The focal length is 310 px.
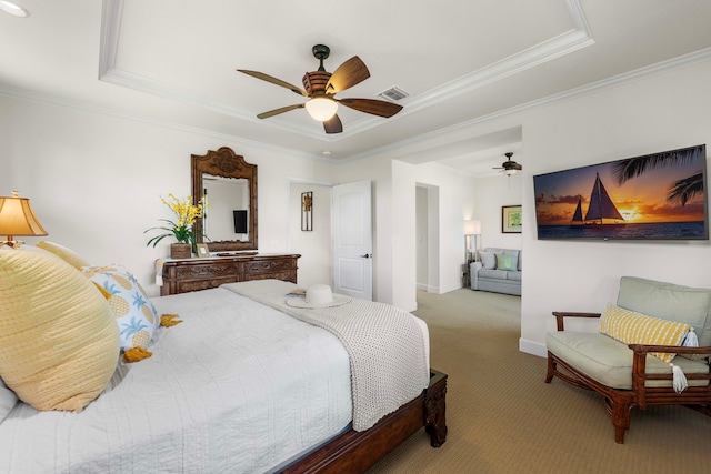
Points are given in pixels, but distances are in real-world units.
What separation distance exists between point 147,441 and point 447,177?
6.41 metres

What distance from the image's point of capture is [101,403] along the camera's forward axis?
94 centimetres

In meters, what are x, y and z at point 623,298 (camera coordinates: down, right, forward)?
(0.48, 2.12, 2.44)

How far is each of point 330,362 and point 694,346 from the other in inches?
91.2

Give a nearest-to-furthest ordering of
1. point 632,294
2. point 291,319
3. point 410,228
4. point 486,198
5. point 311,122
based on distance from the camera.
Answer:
point 291,319 → point 632,294 → point 311,122 → point 410,228 → point 486,198

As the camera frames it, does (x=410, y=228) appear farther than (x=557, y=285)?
Yes

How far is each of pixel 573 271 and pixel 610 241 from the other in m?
0.40

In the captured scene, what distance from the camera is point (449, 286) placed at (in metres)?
6.56

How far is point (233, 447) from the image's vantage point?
1040 millimetres

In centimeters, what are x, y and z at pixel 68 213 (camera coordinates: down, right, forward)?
(-23, -286, 306)

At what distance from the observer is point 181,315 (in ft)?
6.30

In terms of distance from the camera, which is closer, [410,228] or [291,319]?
[291,319]

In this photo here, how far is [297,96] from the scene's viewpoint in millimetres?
3152

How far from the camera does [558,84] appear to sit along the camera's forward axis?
2.76 metres

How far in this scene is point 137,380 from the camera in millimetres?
1094

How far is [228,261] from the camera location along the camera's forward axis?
12.0 feet

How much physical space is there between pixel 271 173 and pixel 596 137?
3.87 metres

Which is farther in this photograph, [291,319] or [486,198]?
[486,198]

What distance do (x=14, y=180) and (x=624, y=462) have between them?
5.10 m

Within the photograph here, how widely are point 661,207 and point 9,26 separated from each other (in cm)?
481

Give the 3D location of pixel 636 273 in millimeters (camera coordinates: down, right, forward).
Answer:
(310, 2373, 2607)

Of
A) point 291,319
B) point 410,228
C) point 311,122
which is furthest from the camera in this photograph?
point 410,228

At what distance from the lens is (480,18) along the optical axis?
6.73 ft
